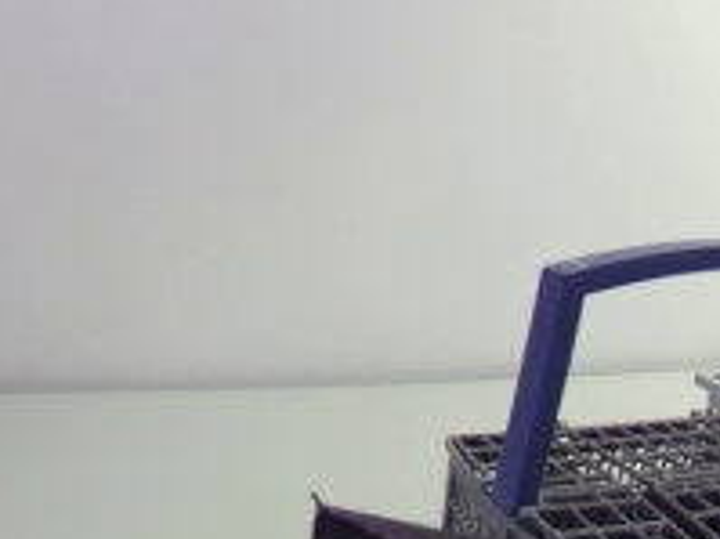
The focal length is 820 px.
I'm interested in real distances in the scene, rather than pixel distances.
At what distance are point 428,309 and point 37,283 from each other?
39.7 cm

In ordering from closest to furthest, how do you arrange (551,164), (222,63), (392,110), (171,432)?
(171,432), (222,63), (392,110), (551,164)

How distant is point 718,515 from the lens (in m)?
0.289

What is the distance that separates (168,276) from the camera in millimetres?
771

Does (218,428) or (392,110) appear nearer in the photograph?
(218,428)

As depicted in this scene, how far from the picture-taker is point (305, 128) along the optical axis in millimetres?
785

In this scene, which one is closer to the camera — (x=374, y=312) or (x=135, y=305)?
(x=135, y=305)

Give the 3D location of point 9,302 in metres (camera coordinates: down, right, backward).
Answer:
(0.030, -0.332, -0.729)

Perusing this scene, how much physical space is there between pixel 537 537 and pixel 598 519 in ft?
0.110

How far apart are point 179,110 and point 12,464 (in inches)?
14.22

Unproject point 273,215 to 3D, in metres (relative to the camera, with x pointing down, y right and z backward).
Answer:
(-0.052, -0.083, -0.791)

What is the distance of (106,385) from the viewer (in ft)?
2.532

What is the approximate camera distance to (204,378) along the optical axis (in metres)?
0.801

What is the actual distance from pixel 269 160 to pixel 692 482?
21.66 inches

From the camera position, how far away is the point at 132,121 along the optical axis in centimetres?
73.4

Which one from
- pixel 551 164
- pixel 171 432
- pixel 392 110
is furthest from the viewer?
pixel 551 164

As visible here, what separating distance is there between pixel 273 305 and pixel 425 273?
16.2cm

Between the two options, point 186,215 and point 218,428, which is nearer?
point 218,428

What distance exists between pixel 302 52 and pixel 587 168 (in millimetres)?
342

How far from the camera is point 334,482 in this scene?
1.950ft

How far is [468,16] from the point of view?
0.814m

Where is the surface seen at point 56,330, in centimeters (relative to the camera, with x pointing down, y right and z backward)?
(5.9, -29.1, -74.8)

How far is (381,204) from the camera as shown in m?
0.822
